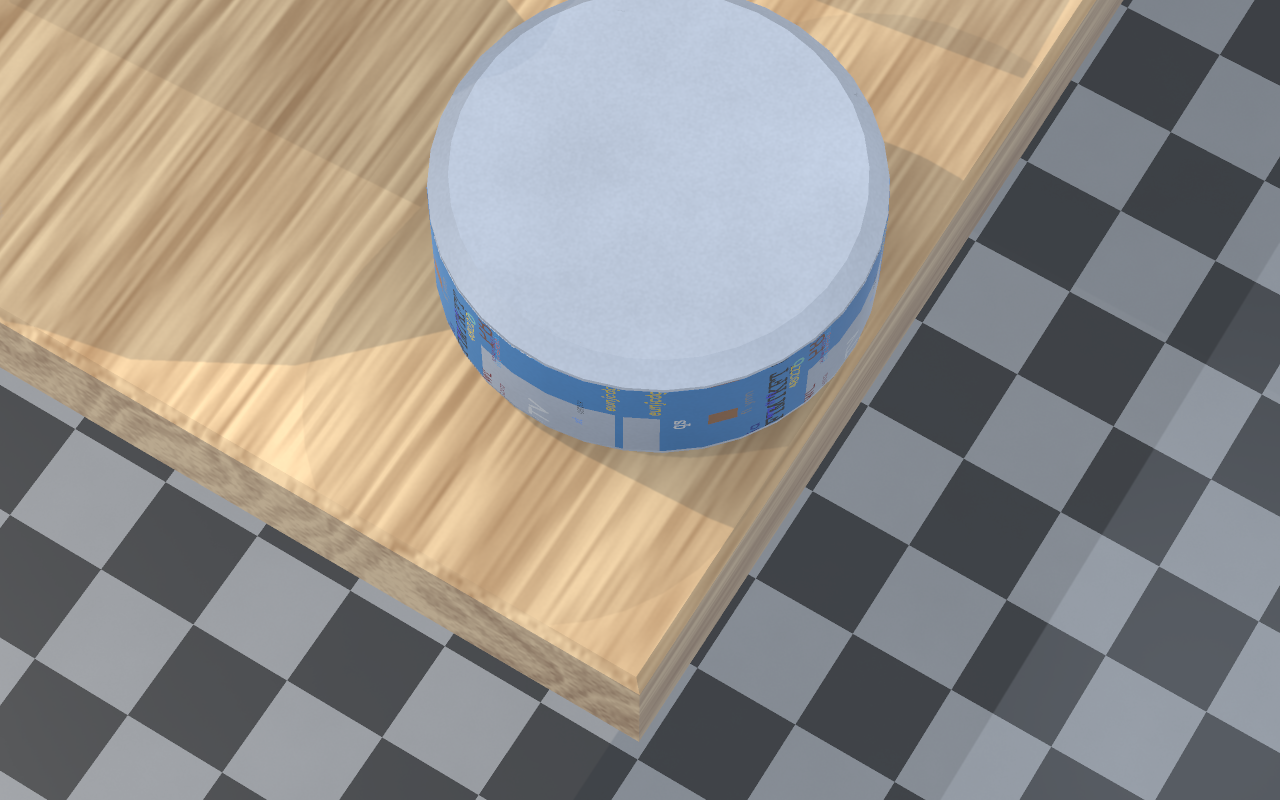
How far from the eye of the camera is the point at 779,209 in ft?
2.051

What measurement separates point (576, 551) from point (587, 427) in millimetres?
23

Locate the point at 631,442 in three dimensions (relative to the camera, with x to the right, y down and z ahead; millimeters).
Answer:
(-2, 8, 635)

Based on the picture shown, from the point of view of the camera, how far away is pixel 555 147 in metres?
0.630

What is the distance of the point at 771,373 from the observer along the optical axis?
62.0 centimetres

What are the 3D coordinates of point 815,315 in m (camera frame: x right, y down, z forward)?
(0.032, -0.015, 0.618)

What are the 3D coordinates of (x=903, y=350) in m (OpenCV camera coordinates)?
(0.110, -0.021, 1.438)

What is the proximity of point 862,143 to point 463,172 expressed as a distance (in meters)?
0.073

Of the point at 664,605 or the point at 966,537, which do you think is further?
the point at 966,537

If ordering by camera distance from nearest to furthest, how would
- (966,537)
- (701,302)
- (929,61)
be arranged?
1. (701,302)
2. (929,61)
3. (966,537)

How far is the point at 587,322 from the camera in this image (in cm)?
61.5

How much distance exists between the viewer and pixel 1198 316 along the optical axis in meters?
1.446

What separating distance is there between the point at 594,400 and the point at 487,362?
0.025m

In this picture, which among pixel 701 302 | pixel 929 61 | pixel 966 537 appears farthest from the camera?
pixel 966 537

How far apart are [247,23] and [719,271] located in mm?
123

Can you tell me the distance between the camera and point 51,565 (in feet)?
4.575

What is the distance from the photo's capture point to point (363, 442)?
64.3 centimetres

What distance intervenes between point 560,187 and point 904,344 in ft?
2.699

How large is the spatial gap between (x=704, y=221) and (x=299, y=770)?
76.9 centimetres

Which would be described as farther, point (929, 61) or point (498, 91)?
point (929, 61)

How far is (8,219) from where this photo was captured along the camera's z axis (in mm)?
663

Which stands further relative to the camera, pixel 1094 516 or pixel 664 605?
pixel 1094 516

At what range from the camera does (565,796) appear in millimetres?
1354
